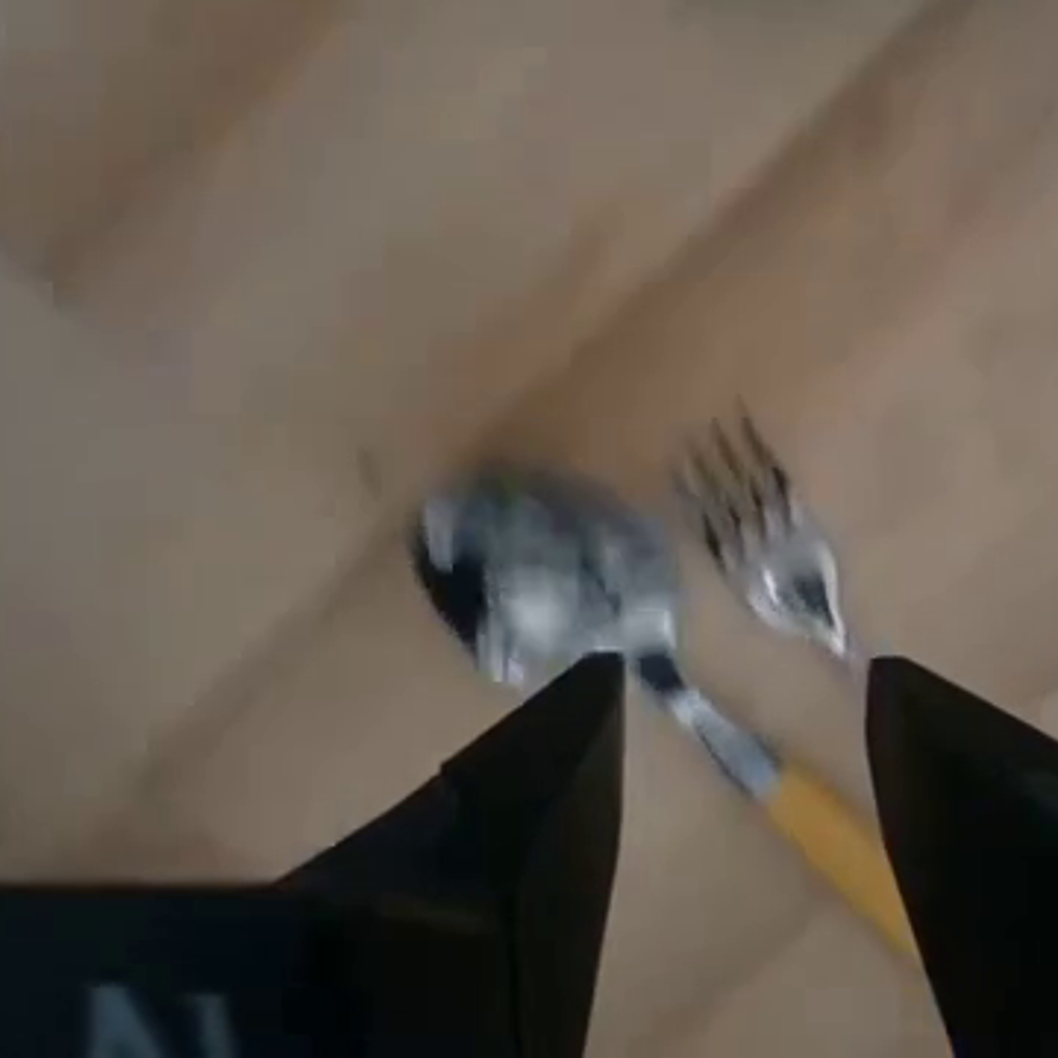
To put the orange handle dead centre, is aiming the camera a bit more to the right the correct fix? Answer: Yes.
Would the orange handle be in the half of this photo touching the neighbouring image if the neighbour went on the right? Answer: Yes.
